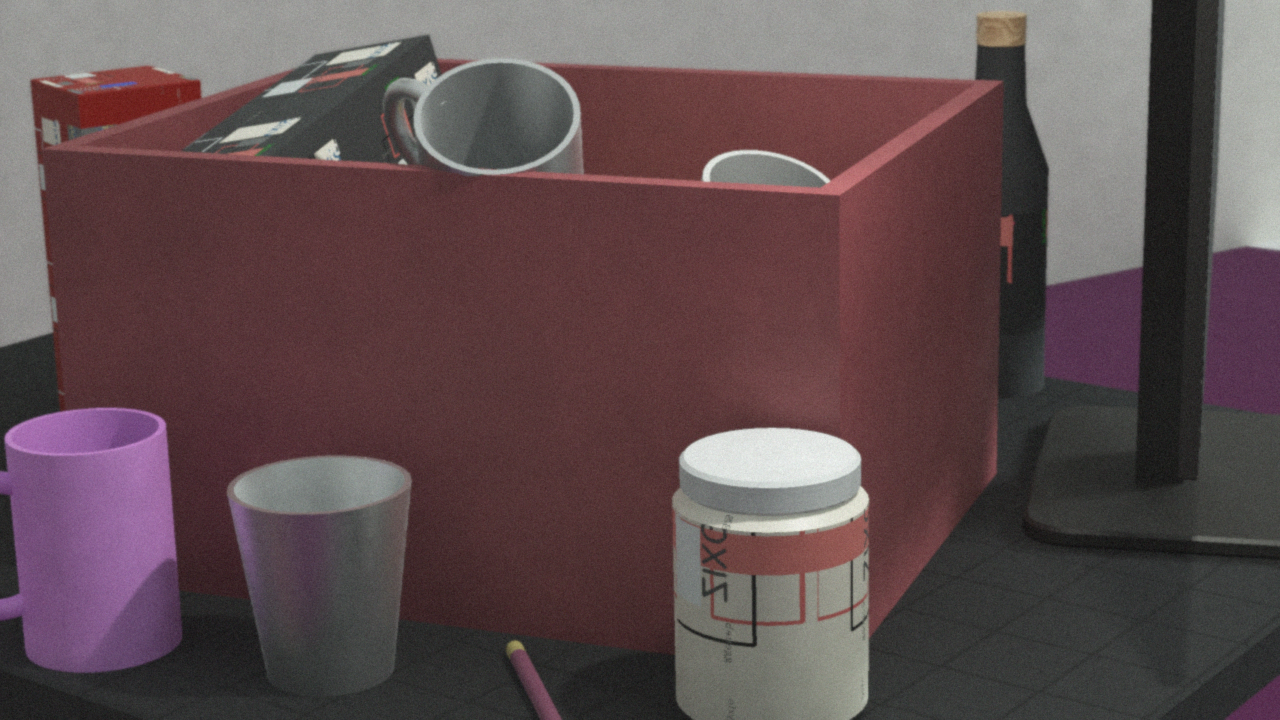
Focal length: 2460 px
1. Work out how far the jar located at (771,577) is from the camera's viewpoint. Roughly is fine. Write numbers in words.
one hundred one centimetres
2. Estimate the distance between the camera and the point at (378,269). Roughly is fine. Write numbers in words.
one hundred thirteen centimetres
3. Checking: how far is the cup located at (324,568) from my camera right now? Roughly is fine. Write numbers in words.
one hundred seven centimetres
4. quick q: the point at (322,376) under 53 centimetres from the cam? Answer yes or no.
no
